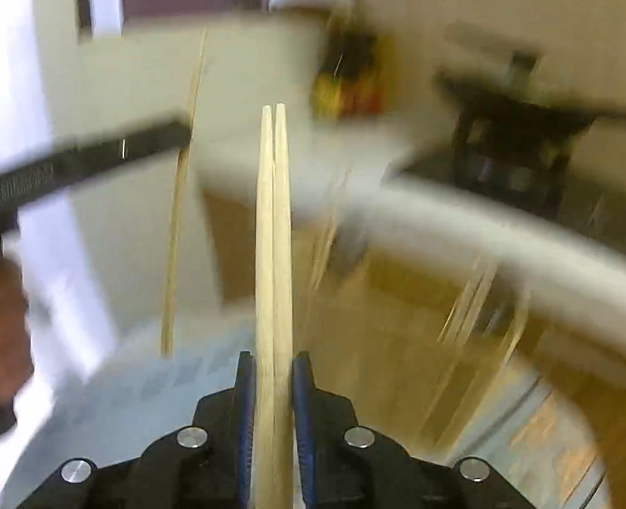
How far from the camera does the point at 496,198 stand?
1.580 ft

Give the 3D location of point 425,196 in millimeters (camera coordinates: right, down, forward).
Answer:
(152, -78, 483)

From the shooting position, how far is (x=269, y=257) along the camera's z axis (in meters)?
0.142

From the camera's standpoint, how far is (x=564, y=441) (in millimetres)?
281

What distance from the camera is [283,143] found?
6.65 inches

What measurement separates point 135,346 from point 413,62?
941 mm

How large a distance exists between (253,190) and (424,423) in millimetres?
444

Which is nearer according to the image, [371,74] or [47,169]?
[47,169]

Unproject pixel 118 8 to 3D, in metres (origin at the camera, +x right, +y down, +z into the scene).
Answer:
(-1.002, -1.364, 1.504)

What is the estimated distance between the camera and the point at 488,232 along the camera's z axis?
0.401 m

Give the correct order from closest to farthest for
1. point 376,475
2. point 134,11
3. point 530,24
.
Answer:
point 376,475 < point 530,24 < point 134,11

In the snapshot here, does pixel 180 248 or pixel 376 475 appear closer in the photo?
pixel 376 475

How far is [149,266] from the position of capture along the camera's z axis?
0.664m

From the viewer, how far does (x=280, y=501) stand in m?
0.102

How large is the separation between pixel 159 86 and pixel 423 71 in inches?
26.93

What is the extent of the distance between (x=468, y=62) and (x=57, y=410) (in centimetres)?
106.8

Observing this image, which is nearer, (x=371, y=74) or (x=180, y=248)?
(x=180, y=248)

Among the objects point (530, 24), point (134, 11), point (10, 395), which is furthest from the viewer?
point (134, 11)

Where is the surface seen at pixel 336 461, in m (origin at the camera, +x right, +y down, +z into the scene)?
(0.006, 0.046, 0.074)

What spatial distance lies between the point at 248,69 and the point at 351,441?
76.7 centimetres

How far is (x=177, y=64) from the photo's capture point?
1.870 ft

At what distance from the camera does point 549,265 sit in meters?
0.344

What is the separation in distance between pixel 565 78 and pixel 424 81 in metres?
0.385
